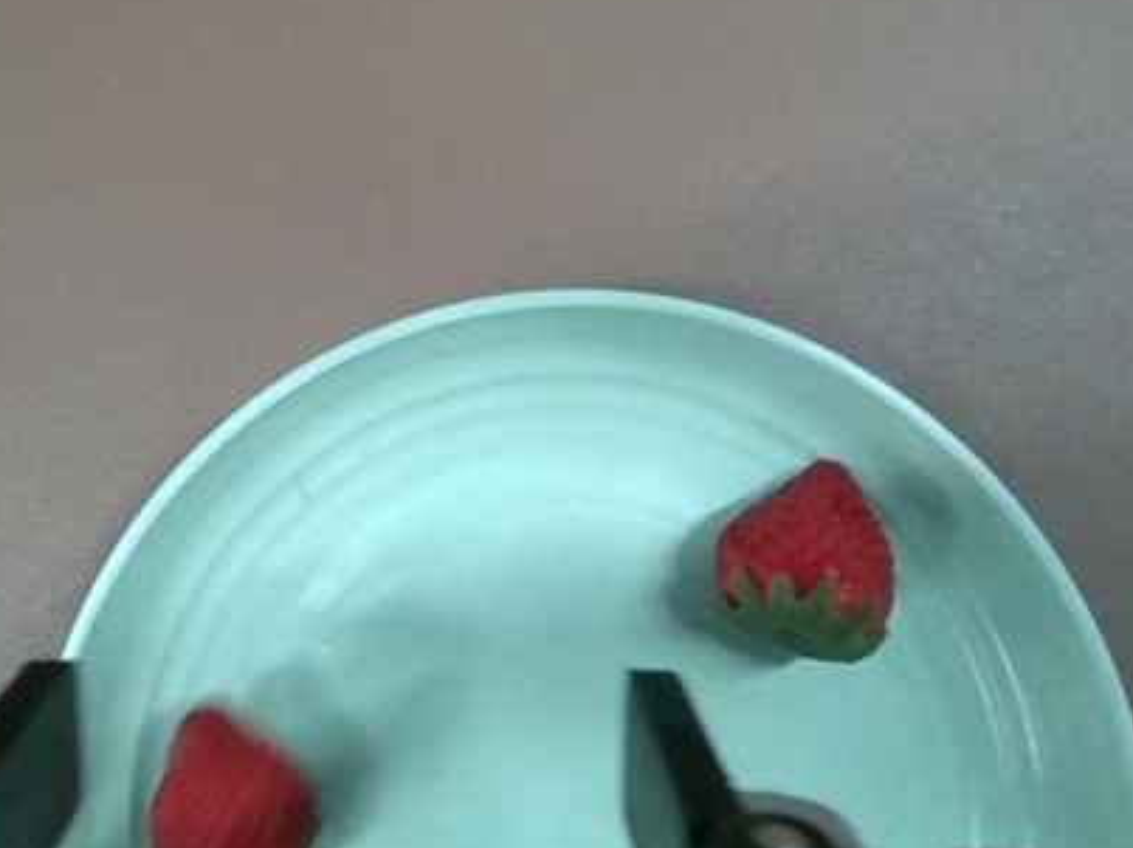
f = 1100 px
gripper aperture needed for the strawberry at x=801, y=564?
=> 3.0 centimeters.
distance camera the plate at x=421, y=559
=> 21.8 centimeters.
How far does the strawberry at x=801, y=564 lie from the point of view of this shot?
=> 19.3 centimeters.
